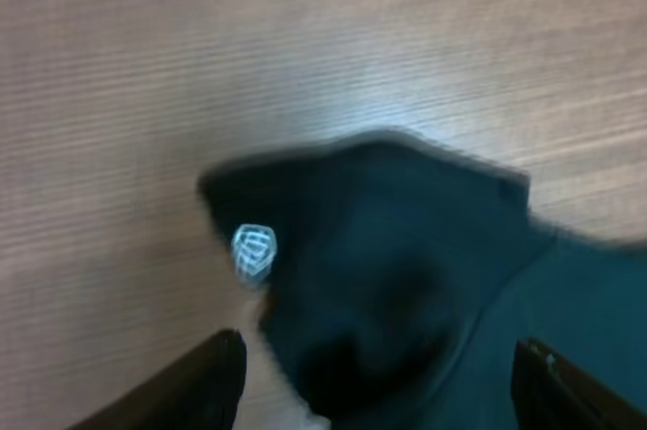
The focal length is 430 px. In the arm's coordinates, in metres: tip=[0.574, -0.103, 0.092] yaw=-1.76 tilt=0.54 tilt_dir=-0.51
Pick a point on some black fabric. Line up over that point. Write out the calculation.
Black fabric: pixel (423, 275)
Going straight down, the gripper lands at: (340, 290)
Offset right in the image ≈ 0.038 m
Offset up in the image ≈ 0.006 m
Image right, in the arm's axes = (cos(yaw), sin(yaw)) = (cos(-1.76), sin(-1.76)) = (-0.188, -0.982)
Image up, in the arm's axes = (-sin(yaw), cos(yaw)) = (0.982, -0.188)
Move = offset right * image right + offset up * image up = 0.038 * (-0.188, -0.982) + 0.006 * (0.982, -0.188) = (-0.001, -0.038) m
Goal = tip + move = (0.574, -0.103) + (-0.001, -0.038) = (0.573, -0.141) m
Distance to move = sqrt((-0.001)^2 + (-0.038)^2) = 0.038 m
Lined up before moving (within 0.02 m)? 0.038 >= 0.02, so no
